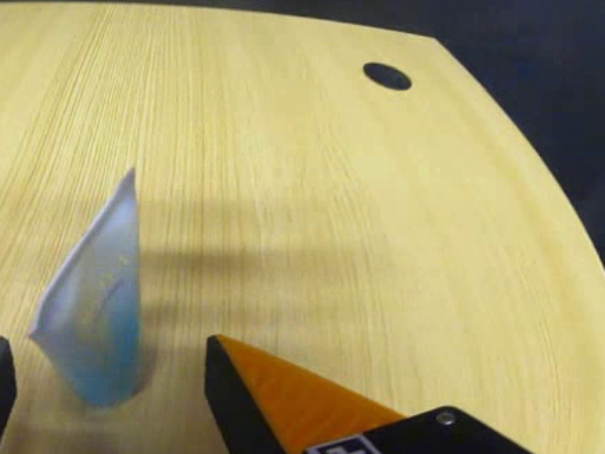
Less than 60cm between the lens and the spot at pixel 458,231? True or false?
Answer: true
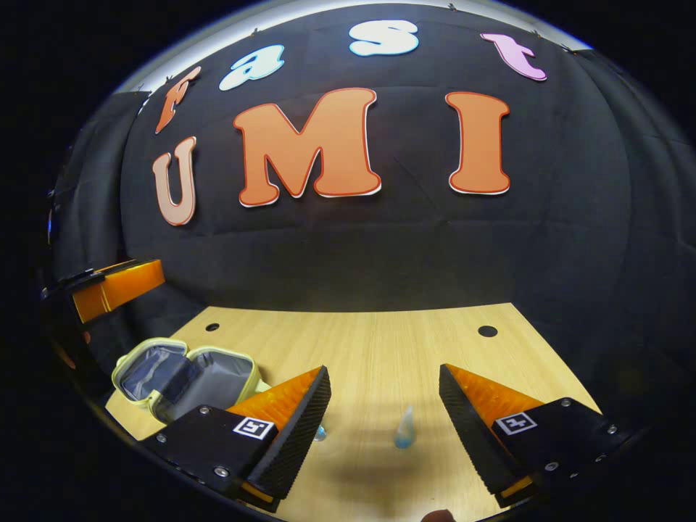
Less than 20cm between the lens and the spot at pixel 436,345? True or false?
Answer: false
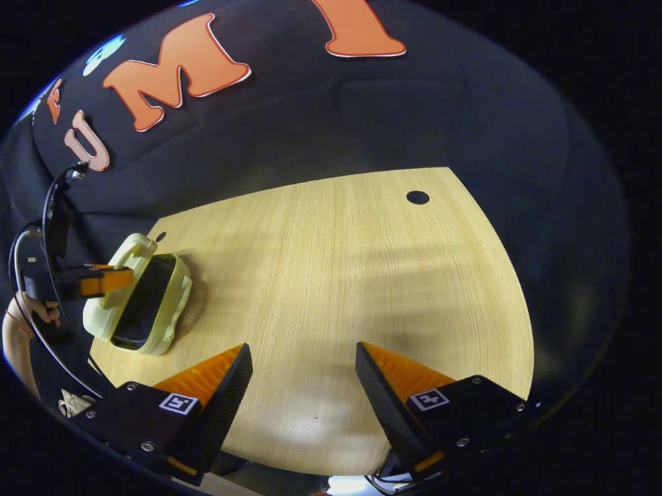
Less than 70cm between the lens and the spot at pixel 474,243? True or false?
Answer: true
